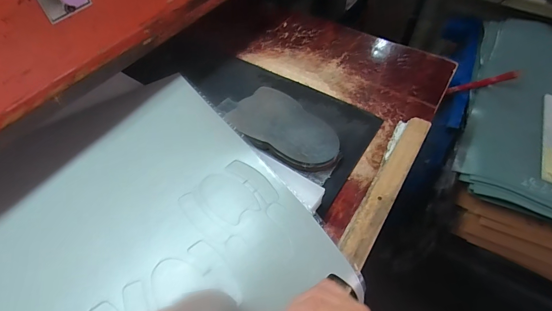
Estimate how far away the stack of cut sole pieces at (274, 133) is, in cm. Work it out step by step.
Edges: (243, 99), (333, 165)
Physical size ≈ 18.1 cm
Size in the image = √((333 − 243)² + (165 − 99)²) = 112 px
Focal length ≈ 310 px
Depth = focal length × physical size ÷ size in the image = 310 × 18.1 ÷ 112 = 50.1 cm
